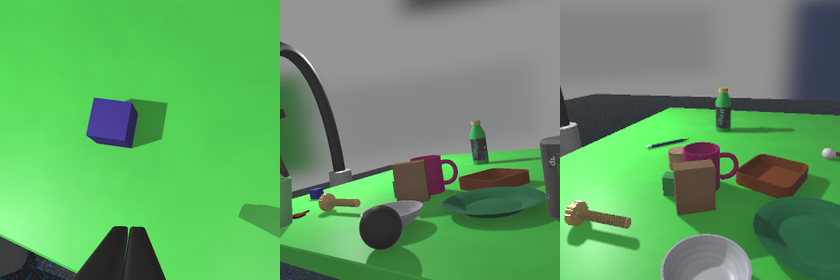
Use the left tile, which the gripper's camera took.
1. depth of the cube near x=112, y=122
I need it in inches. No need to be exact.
The camera is 8 inches from the cube near x=112, y=122.
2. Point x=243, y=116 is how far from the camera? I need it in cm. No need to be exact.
That's 22 centimeters.
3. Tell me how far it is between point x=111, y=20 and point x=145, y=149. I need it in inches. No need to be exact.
Around 4 inches, point to point.
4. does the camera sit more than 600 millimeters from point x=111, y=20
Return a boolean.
False
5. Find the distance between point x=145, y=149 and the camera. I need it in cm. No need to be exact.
The depth is 23 centimeters.
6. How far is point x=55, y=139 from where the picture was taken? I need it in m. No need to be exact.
Close to 0.24 meters.
